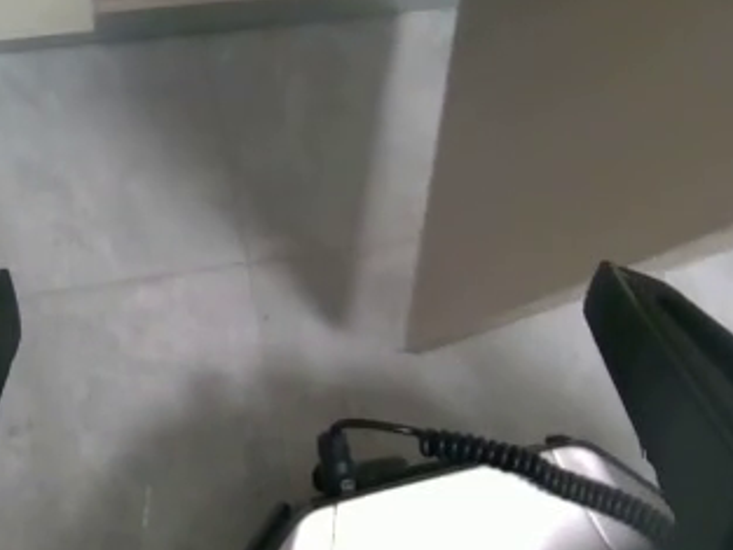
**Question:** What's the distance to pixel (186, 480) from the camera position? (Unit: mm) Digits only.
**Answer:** 750

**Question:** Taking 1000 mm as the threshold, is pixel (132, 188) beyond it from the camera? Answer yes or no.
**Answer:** no

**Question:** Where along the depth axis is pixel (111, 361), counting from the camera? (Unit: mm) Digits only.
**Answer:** 751

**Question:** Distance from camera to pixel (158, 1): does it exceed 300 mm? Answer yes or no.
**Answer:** yes

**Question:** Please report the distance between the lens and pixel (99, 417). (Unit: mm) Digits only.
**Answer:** 736

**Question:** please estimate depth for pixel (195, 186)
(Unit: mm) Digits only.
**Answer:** 818

